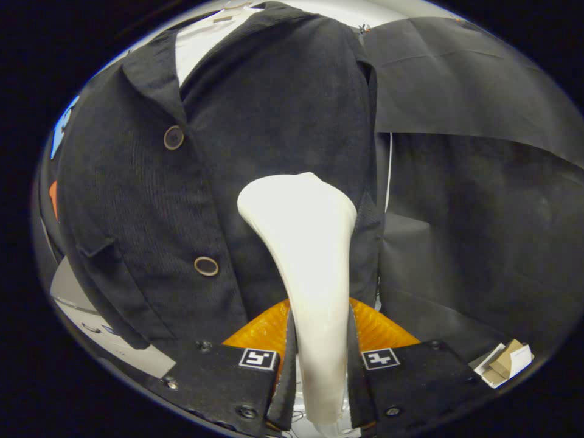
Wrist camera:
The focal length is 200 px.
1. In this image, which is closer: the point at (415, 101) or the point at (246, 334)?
point at (246, 334)
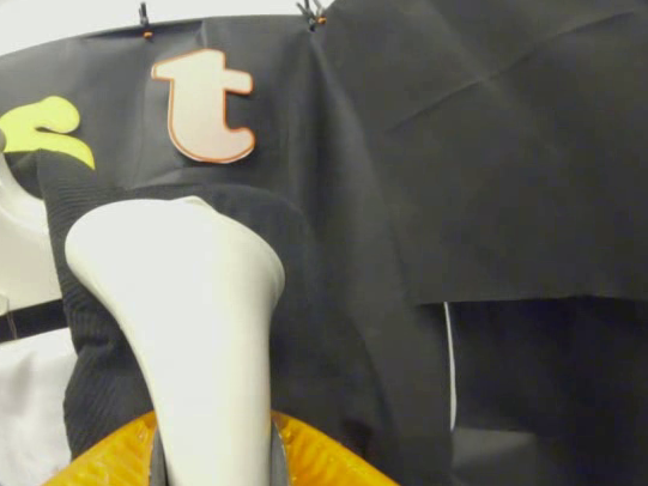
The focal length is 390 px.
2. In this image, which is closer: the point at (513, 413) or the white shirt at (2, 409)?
white shirt at (2, 409)
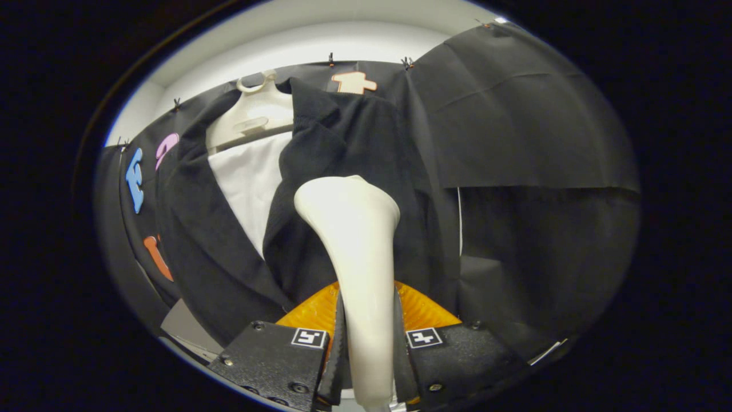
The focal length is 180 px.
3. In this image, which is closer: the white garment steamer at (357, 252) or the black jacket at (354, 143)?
white garment steamer
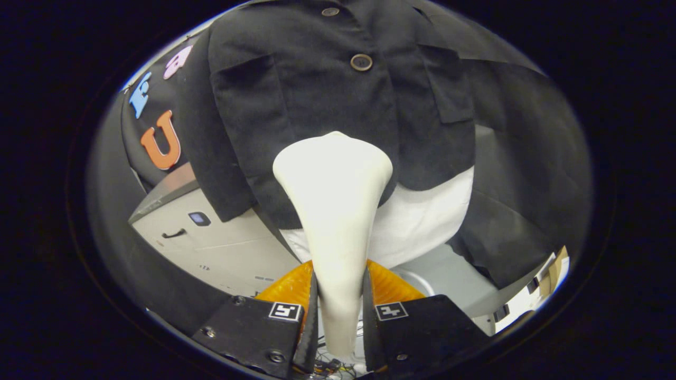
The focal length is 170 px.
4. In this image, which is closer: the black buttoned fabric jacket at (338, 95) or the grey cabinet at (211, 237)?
black buttoned fabric jacket
